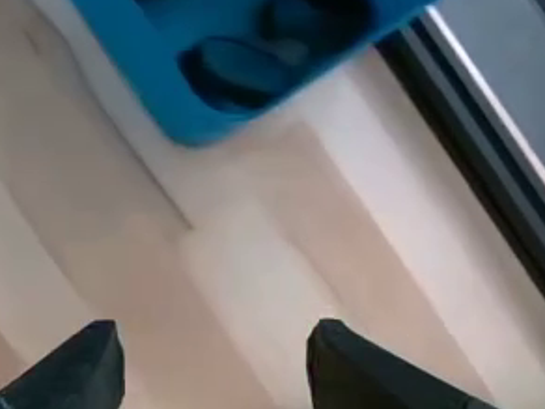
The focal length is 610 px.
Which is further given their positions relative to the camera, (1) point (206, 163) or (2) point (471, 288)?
(2) point (471, 288)

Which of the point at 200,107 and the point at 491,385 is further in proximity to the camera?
the point at 491,385

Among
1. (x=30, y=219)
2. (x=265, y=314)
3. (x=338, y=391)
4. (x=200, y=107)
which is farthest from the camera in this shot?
(x=265, y=314)

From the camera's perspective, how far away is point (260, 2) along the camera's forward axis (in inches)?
11.42

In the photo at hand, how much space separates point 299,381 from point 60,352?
0.631ft

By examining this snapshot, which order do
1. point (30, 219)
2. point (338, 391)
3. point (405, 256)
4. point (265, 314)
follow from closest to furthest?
point (338, 391) → point (30, 219) → point (265, 314) → point (405, 256)

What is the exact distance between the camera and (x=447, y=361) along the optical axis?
292mm

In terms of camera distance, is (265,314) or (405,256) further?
(405,256)

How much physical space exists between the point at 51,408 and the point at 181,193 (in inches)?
7.81

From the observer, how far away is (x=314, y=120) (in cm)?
29.2

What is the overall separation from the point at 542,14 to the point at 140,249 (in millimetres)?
1487

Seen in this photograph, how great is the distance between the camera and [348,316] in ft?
0.914

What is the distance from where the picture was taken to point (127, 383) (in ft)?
0.781

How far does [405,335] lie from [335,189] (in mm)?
73

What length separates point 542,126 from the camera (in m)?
1.447

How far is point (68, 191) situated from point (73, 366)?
0.178 m

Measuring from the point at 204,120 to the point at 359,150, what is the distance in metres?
0.104

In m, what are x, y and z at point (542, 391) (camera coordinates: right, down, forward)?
(0.125, 0.089, 0.306)

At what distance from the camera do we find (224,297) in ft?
0.853

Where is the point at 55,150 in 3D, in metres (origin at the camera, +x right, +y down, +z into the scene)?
(-0.091, -0.023, 0.246)

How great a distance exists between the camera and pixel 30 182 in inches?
9.45

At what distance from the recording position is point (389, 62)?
0.309m

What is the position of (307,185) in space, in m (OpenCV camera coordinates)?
(0.014, -0.008, 0.284)
